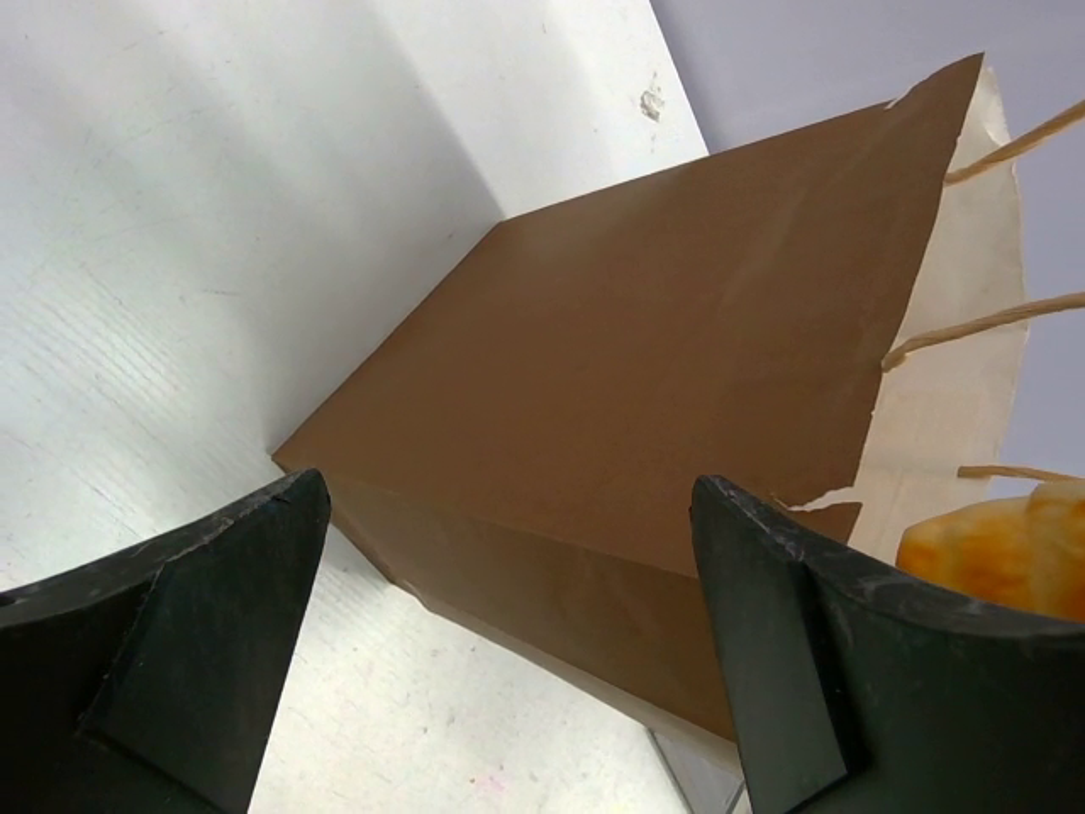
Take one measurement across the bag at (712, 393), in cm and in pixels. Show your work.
Physical size ≈ 27.9 cm
Edges: (480, 632), (998, 99)
Size in the image = √((998 - 480)² + (632 - 99)²) = 743 px
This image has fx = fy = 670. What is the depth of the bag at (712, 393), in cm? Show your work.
Depth = focal length × physical size / size in the image = 670 × 27.9 / 743 = 25.2 cm
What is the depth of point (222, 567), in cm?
10.2
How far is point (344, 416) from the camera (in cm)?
32.6
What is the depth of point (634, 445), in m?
0.20
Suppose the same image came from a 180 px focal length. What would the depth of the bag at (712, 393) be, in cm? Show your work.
Depth = focal length × physical size / size in the image = 180 × 27.9 / 743 = 6.8 cm
